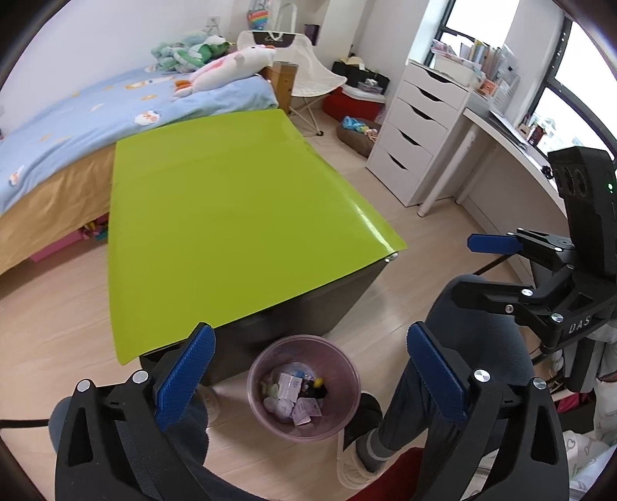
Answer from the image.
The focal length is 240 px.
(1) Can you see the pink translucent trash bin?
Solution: Yes
